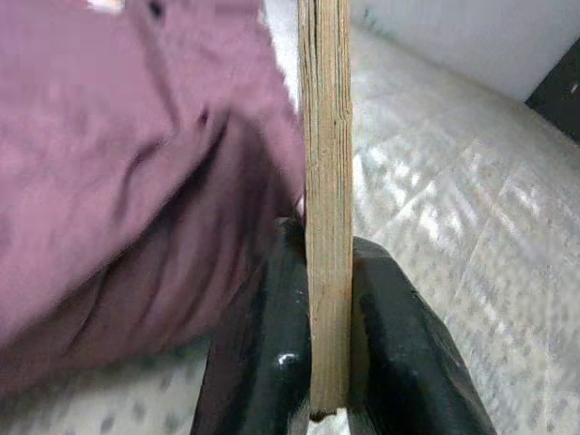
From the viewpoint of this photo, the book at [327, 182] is 7.3 cm away.
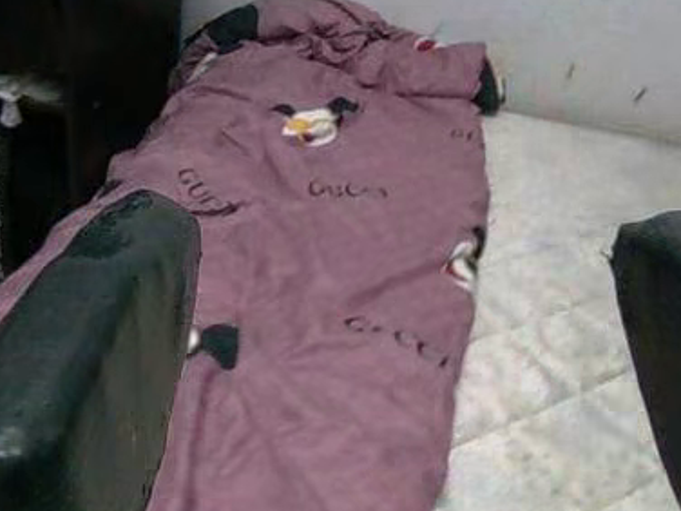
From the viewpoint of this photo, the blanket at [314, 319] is 65.6 cm away.
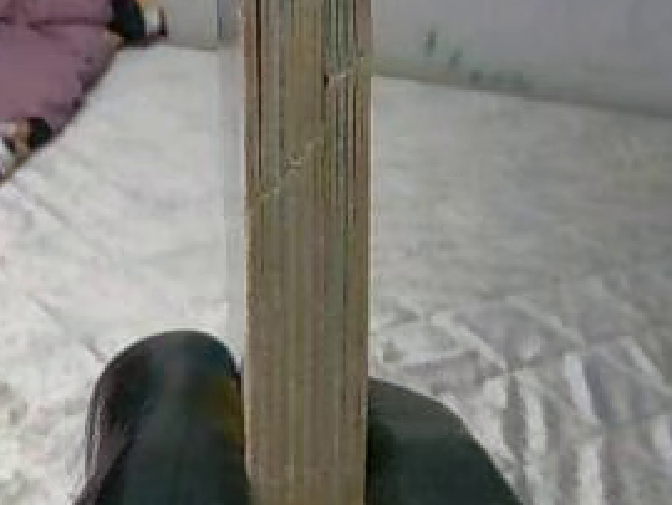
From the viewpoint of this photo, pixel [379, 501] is 6.9 cm away.
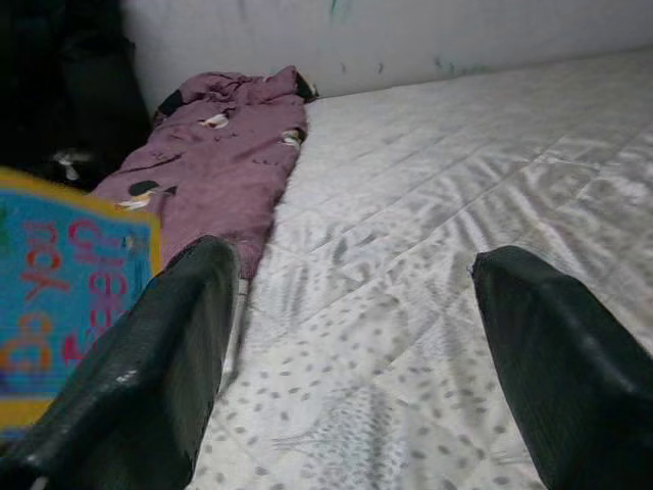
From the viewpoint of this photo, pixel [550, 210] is 51.1 cm away.
